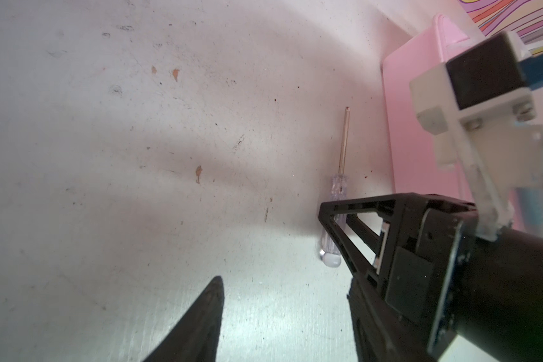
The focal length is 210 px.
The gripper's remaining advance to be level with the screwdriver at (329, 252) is 7 cm.
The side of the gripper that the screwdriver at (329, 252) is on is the right.
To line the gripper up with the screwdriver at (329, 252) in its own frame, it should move 4 cm to the right and 5 cm down.
